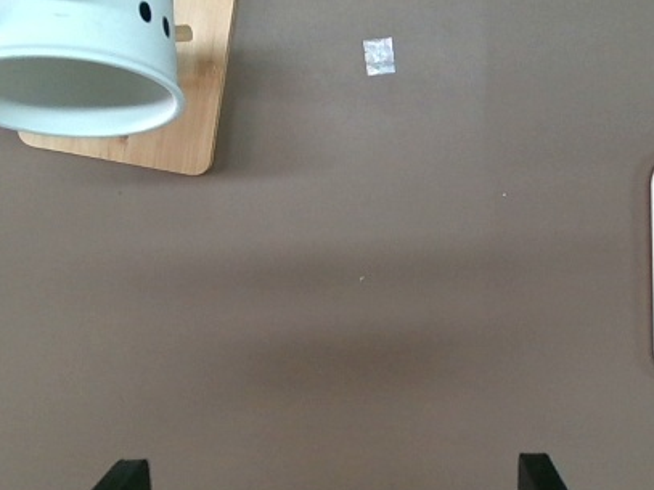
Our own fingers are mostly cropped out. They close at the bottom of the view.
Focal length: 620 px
In the left-right direction, how far is the small pale scrap from the fingers? In centimetres, please. Answer: Probably 1.0 cm right.
How much further along its pointing direction must the tool tip go to reach the level of the small pale scrap? In centimetres, please. Answer: 38.6 cm along the approach axis.
